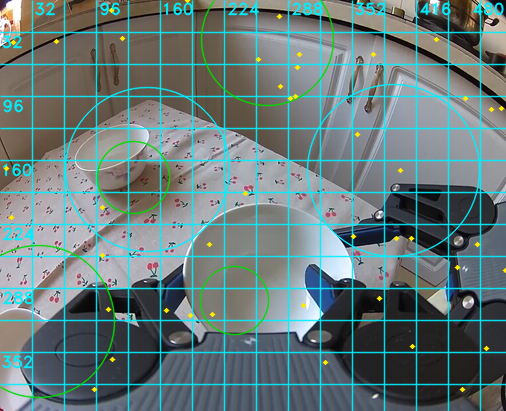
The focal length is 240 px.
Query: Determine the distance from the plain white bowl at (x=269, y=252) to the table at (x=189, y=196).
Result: Approximately 15.0 cm.
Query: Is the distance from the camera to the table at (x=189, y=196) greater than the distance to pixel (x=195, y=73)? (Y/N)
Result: N.
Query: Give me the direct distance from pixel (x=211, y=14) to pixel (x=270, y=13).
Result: Approximately 24.1 cm.
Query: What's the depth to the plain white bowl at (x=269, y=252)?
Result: Approximately 17.0 cm.
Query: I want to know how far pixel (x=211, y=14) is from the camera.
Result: Approximately 59.3 cm.
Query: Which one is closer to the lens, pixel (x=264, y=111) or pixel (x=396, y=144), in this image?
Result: Pixel (x=396, y=144).
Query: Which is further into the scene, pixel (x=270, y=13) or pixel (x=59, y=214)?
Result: Pixel (x=270, y=13).
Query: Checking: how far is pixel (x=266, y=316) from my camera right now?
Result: Approximately 14.7 cm.
